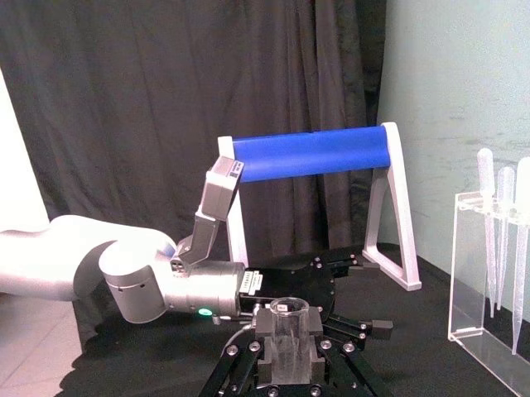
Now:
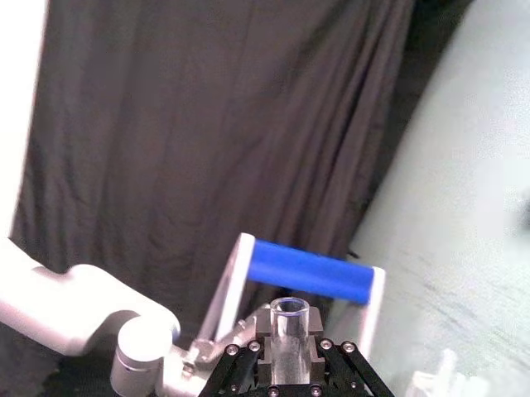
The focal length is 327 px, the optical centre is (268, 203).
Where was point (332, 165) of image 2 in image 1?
[315, 58]
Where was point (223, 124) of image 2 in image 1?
[196, 74]
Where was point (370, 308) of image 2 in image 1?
[395, 168]
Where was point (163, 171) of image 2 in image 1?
[161, 146]
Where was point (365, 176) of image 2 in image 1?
[353, 51]
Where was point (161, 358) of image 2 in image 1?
[148, 267]
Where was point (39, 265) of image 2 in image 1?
[10, 229]
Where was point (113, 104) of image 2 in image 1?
[89, 103]
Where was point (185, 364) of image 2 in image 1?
[172, 263]
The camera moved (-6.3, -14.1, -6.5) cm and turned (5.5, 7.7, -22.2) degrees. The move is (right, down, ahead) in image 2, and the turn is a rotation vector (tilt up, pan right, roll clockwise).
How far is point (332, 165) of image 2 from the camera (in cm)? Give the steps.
In image 1: (315, 58)
Lens distortion: small
Corrected for the turn = (315, 58) rotated by (-5.5, -7.7, 22.2) degrees = (314, 114)
Disparity in y = 114 − 165 = -51 px
Pixels from centre = 114 − 203 = -89 px
Depth = (focal length × move down − pixels from centre × move ahead) / disparity = (327 × (-14.1) − (-89) × (-6.5)) / (-51) = (-4610.7 − 578.5) / (-51) = -5189.2 / (-51) = 101.7 cm
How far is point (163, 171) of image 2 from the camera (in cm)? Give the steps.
In image 1: (161, 146)
Lens distortion: small
Corrected for the turn = (161, 146) rotated by (-5.5, -7.7, 22.2) degrees = (138, 129)
Disparity in y = 129 − 171 = -42 px
Pixels from centre = 129 − 203 = -74 px
Depth = (focal length × move down − pixels from centre × move ahead) / disparity = (327 × (-14.1) − (-74) × (-6.5)) / (-42) = (-4610.7 − 481) / (-42) = -5091.7 / (-42) = 121.2 cm
